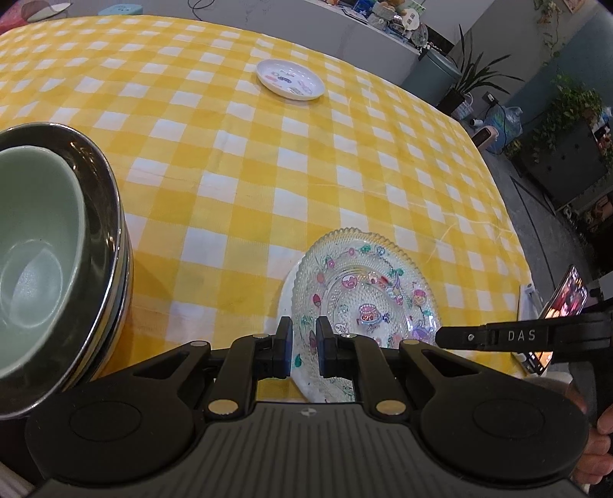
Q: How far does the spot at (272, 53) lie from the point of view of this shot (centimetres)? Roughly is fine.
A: 36cm.
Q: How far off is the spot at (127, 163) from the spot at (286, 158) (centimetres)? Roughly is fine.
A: 15cm.
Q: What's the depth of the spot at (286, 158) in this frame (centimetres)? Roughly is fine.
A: 26cm.
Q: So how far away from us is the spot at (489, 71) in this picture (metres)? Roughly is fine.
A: 1.38m.
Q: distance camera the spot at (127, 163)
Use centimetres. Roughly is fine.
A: 19cm.
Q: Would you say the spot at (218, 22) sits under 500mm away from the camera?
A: No.
